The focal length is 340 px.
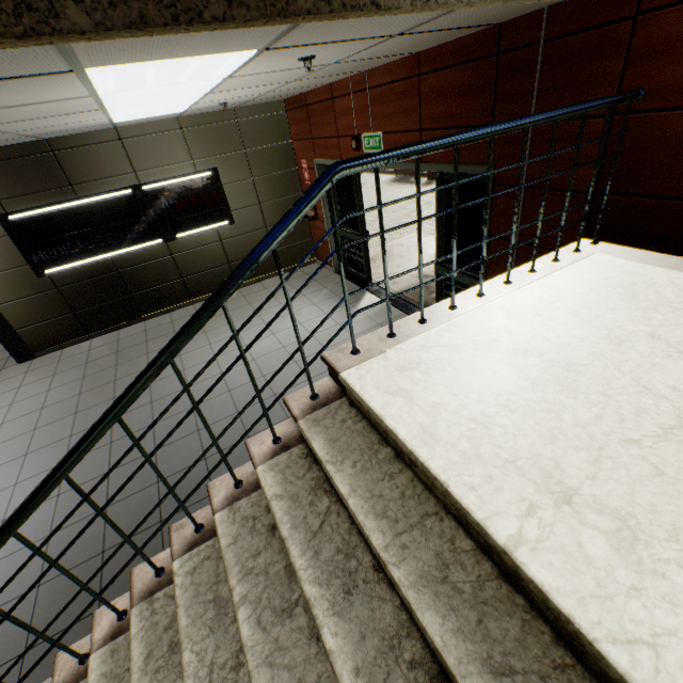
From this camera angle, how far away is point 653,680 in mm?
762

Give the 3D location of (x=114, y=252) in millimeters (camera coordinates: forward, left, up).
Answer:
(6289, 4176, 1641)

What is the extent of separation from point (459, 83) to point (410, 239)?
5.43 m

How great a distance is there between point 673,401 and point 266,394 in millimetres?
3950

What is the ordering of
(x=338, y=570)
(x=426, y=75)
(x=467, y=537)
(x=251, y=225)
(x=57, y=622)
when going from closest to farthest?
(x=467, y=537) → (x=338, y=570) → (x=57, y=622) → (x=426, y=75) → (x=251, y=225)

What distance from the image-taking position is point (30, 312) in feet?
20.1

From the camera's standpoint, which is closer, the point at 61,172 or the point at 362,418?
the point at 362,418

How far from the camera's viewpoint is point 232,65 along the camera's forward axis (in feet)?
7.73

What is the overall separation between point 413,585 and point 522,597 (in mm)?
331

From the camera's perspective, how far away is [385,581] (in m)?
1.31

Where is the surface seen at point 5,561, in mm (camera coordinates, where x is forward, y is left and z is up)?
(3133, 3079, -2022)

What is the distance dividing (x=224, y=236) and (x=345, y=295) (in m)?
6.21

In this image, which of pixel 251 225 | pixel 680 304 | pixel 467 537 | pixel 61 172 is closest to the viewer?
pixel 467 537

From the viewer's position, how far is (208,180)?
6.52 m

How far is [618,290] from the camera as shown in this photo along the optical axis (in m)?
2.08

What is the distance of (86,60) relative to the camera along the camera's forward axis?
5.24 ft

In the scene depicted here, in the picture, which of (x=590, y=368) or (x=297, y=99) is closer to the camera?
(x=590, y=368)

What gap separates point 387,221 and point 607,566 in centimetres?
1257

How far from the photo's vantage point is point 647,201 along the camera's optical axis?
233 cm

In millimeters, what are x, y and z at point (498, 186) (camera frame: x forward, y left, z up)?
(3273, -1509, 1488)

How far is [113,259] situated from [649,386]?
25.0ft

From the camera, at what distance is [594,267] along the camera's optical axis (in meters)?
2.37
